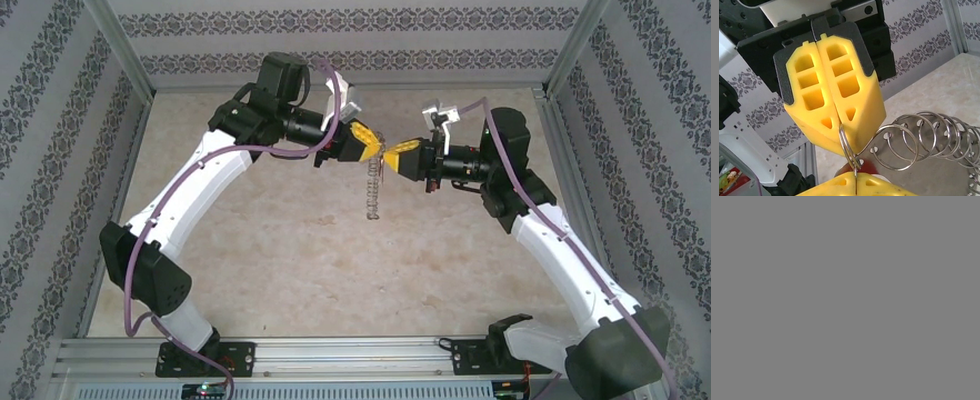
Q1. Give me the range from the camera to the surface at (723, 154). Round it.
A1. 29 in.

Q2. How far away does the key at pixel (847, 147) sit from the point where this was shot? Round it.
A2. 4 in.

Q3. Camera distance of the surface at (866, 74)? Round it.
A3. 4 in.

